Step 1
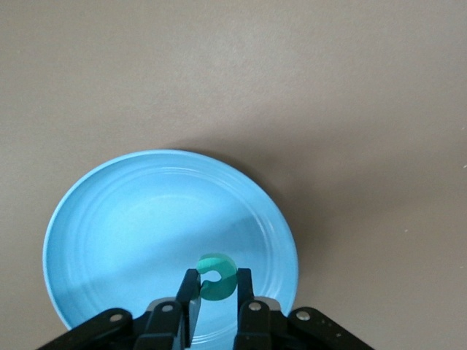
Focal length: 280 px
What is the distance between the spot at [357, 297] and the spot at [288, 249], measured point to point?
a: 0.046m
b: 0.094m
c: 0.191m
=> b
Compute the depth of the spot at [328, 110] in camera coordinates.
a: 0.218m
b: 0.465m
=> a
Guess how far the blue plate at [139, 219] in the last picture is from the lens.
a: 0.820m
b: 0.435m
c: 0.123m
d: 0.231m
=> d
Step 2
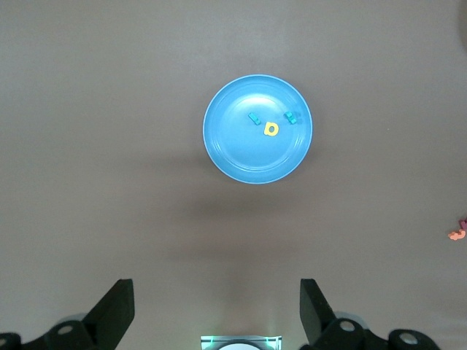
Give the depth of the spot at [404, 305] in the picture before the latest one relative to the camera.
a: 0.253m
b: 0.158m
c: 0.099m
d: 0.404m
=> a
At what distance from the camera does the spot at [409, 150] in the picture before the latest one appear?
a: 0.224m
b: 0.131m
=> a
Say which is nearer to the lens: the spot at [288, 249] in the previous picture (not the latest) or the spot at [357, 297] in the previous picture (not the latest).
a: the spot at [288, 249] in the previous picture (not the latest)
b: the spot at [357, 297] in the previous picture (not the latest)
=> a
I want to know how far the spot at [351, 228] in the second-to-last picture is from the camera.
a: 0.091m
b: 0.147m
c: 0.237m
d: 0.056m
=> c
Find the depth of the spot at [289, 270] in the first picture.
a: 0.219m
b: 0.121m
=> a
